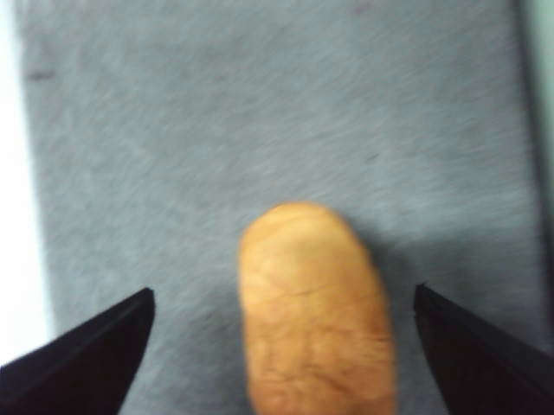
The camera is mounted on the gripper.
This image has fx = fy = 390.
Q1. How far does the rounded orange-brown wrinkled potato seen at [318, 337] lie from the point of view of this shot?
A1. About 0.126 metres from the camera.

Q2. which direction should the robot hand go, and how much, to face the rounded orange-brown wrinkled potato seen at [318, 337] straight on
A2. Go 0.010 metres right and 0.013 metres down.

